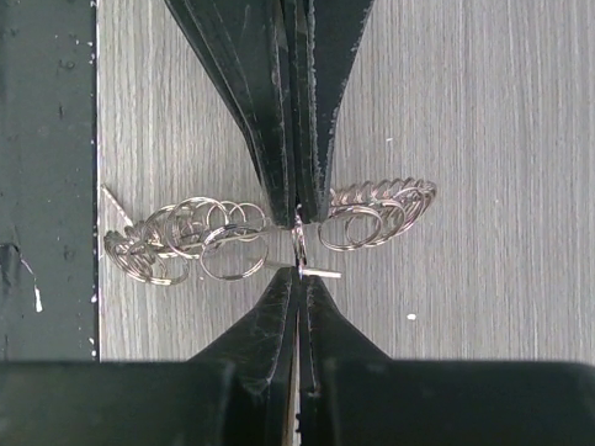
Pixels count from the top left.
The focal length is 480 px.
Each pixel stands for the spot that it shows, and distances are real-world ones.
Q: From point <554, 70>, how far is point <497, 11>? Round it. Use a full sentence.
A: The segment joining point <554, 70> and point <497, 11> has a length of 6 centimetres.
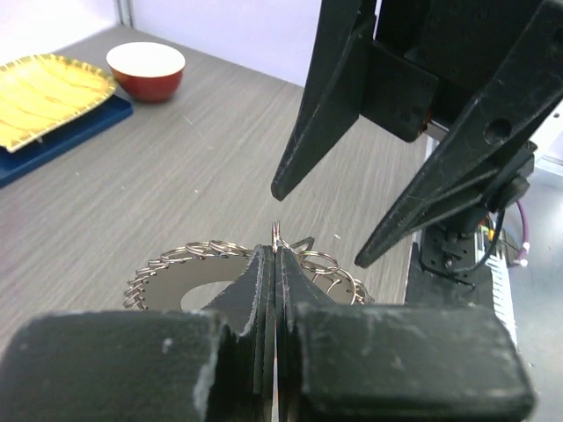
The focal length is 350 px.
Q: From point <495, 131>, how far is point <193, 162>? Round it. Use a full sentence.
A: The segment joining point <495, 131> and point <193, 162> has a length of 42 centimetres.
